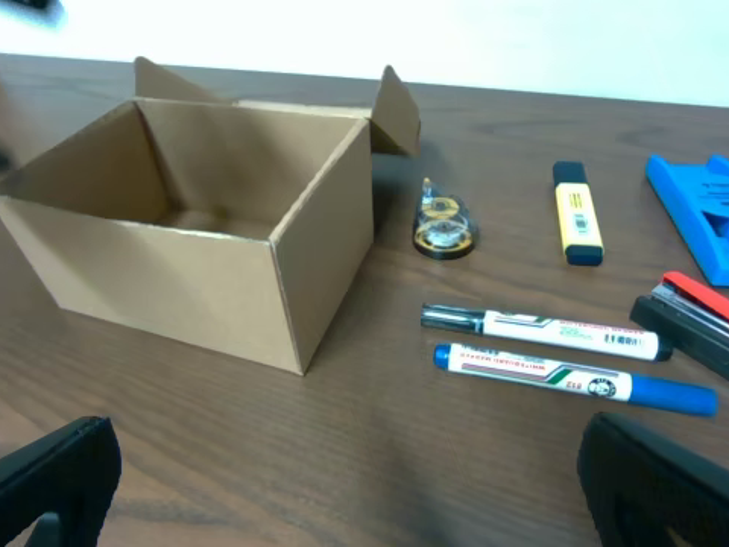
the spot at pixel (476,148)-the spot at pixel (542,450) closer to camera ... The spot at pixel (542,450).
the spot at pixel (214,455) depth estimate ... 25.4 centimeters.
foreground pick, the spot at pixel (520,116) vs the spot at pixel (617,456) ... The spot at pixel (617,456).
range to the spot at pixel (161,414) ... 27.4 centimeters.
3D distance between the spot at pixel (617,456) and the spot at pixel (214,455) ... 21.9 centimeters.
